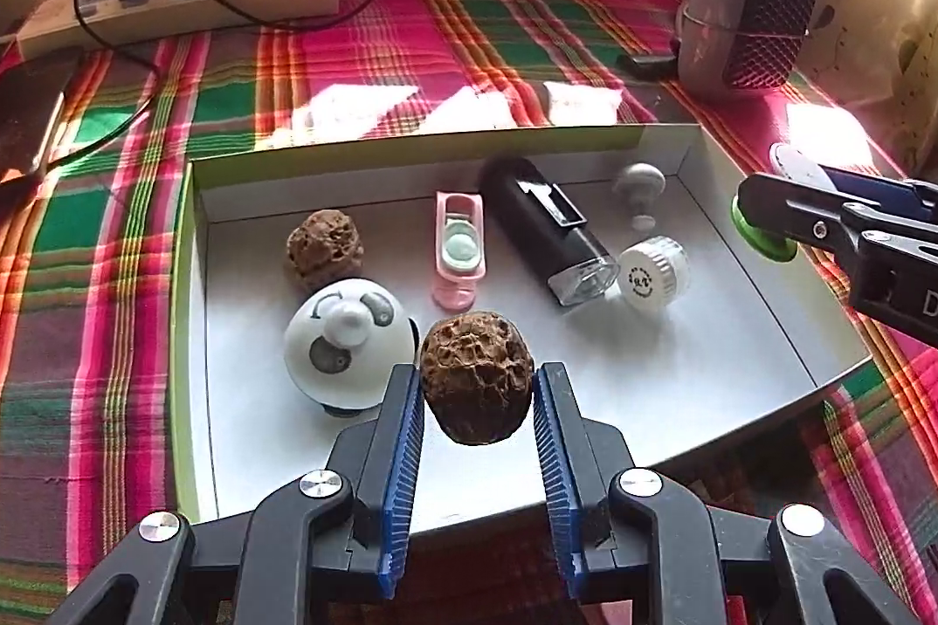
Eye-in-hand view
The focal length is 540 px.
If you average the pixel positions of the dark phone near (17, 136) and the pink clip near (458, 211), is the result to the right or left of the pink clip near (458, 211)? left
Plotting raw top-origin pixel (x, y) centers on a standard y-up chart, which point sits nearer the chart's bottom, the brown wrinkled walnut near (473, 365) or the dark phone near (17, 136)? the dark phone
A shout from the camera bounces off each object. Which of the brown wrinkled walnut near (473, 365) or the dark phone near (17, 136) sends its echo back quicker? the brown wrinkled walnut
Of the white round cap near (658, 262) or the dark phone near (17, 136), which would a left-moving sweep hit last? the dark phone
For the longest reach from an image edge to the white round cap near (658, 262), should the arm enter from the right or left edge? left
